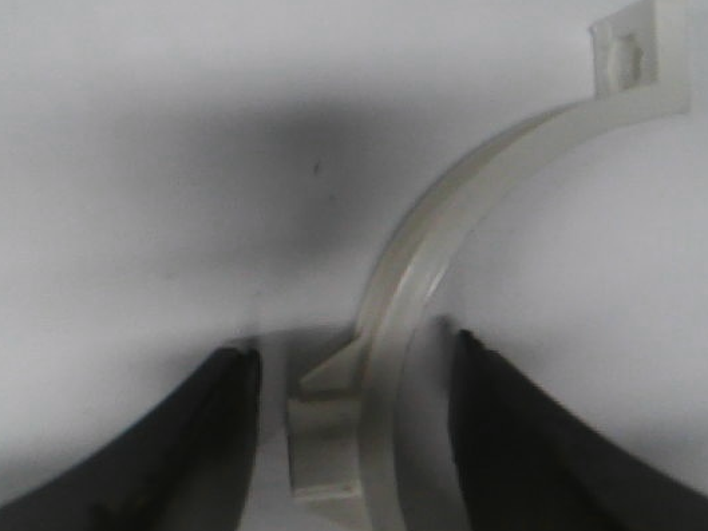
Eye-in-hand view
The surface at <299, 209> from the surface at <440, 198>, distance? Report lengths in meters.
0.027 m
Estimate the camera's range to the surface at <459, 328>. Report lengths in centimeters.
13.3 cm
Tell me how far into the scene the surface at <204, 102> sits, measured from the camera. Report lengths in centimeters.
12.1 cm
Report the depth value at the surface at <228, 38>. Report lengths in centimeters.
12.1 cm
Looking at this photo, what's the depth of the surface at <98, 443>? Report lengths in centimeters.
12.3 cm
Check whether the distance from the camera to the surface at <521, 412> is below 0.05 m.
No
